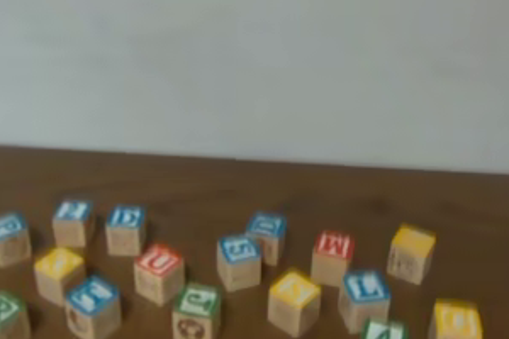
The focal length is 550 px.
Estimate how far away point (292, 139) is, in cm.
64.4
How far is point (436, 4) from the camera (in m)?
0.560
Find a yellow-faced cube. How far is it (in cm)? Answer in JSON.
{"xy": [457, 319], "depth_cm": 39.5}
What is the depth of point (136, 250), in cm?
49.8
